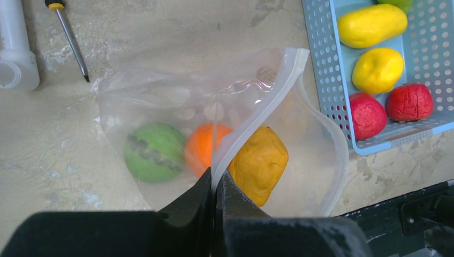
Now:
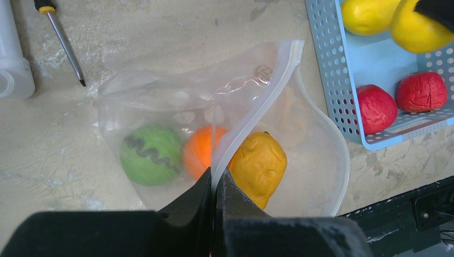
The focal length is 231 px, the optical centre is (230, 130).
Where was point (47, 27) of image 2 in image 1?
[55, 23]
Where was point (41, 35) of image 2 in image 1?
[48, 30]
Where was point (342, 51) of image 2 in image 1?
[336, 60]
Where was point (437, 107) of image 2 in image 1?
[423, 117]
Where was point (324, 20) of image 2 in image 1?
[321, 30]
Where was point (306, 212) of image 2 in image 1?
[298, 214]
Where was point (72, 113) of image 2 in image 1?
[74, 107]
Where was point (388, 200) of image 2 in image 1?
[377, 205]
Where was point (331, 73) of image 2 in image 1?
[326, 80]
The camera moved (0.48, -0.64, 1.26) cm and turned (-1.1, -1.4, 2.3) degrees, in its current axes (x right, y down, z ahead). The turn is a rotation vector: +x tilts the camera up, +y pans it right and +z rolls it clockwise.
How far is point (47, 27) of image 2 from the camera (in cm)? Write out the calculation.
In image 1: (55, 23)
Lens distortion: small
Corrected for the turn = (55, 23) rotated by (1.1, 1.4, -2.3) degrees = (58, 27)
Shift in x = 58 - 47 = 11 px
Pixels from centre = 58 - 230 = -172 px
Depth = (focal length * move right - pixels from centre * move ahead) / shift = (231 * 0.48 - (-172) * 1.26) / 11 = (110.88 - (-216.72)) / 11 = 327.6 / 11 = 29.8 cm
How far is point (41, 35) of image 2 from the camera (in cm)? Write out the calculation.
In image 1: (48, 30)
Lens distortion: small
Corrected for the turn = (48, 30) rotated by (1.1, 1.4, -2.3) degrees = (52, 34)
Shift in x = 52 - 41 = 11 px
Pixels from centre = 52 - 230 = -178 px
Depth = (focal length * move right - pixels from centre * move ahead) / shift = (231 * 0.48 - (-178) * 1.26) / 11 = (110.88 - (-224.28)) / 11 = 335.16 / 11 = 30.5 cm
